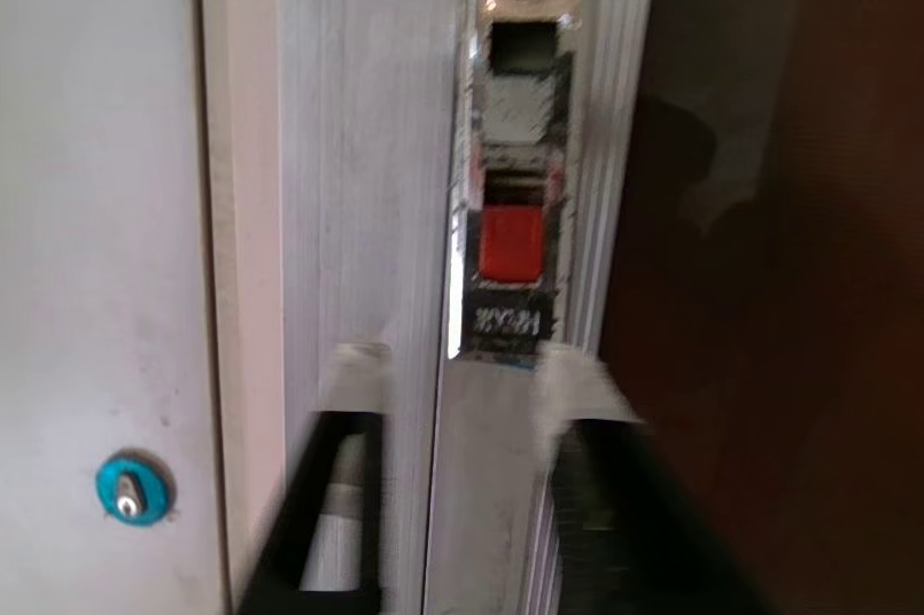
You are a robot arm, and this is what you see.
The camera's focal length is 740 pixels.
Prompt: If rows were numbered upward starting from the bottom edge, which of the red-marked latch at pixel (512, 242) or the round blue lock at pixel (133, 489) would be in a lower-numbered row?
Response: The round blue lock.

Prompt: If you sort the round blue lock at pixel (133, 489) and the red-marked latch at pixel (512, 242) by negative x ascending, which is at index 0, the round blue lock at pixel (133, 489) or the red-marked latch at pixel (512, 242)?
Response: The red-marked latch.

Prompt: Quick one: tapping the red-marked latch at pixel (512, 242) to move it farther from the round blue lock at pixel (133, 489). left or right side, as seen in the image?
Response: Left.

Prompt: If the red-marked latch at pixel (512, 242) is ranked as less distant from the camera than the round blue lock at pixel (133, 489), is that ranking correct or wrong?
Response: Correct.

Prompt: If you scatter-plot the objects' pixel coordinates on matplotlib's default y-up axes without inverting them, which of the round blue lock at pixel (133, 489) or the red-marked latch at pixel (512, 242) is plotted higher?
Response: The round blue lock.

